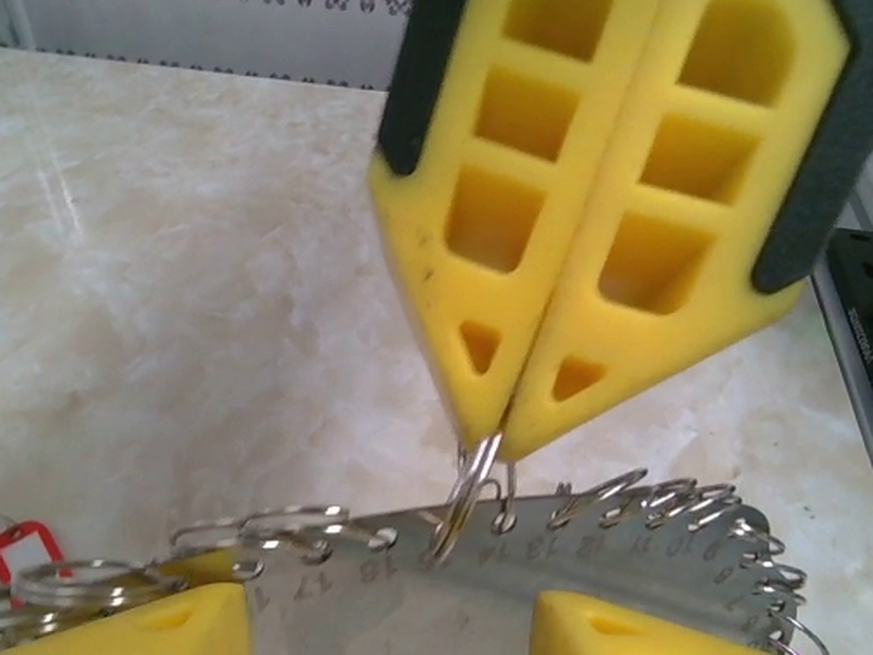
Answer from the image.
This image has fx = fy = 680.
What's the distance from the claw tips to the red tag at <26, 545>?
Around 21.8 cm, I'd say.
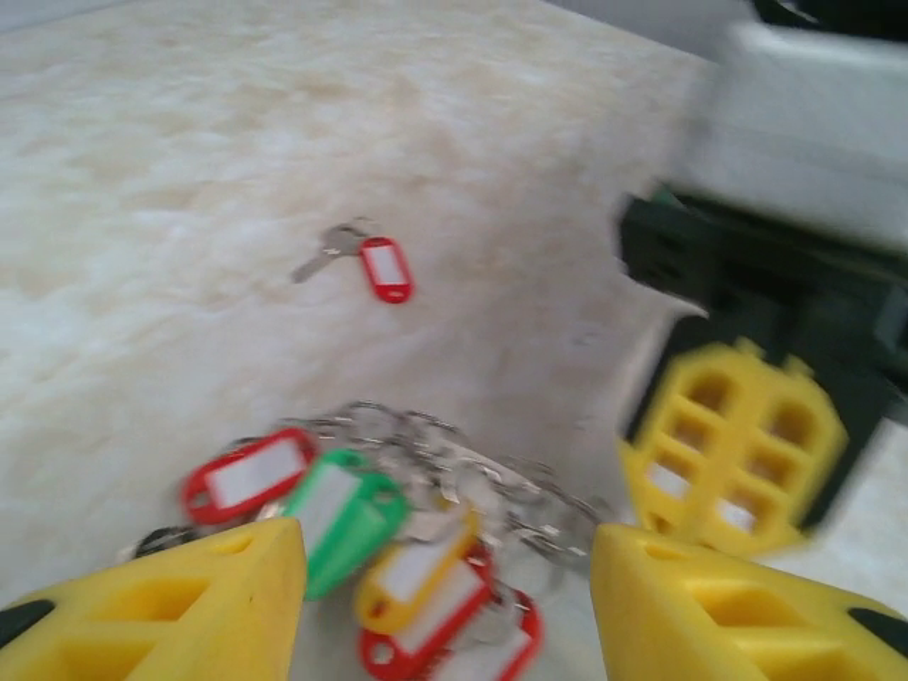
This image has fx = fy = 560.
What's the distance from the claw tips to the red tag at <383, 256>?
Around 22.8 cm, I'd say.
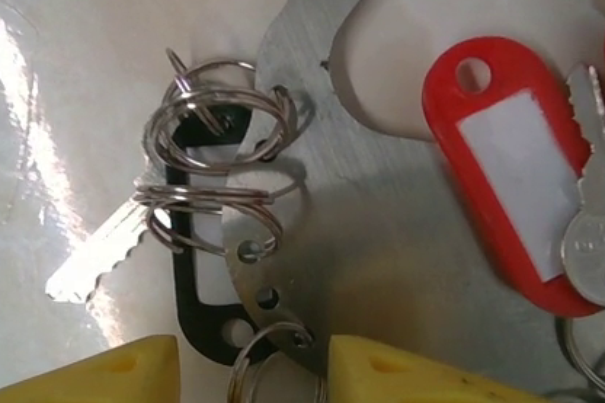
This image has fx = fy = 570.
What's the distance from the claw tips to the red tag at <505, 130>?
Around 5.7 cm, I'd say.
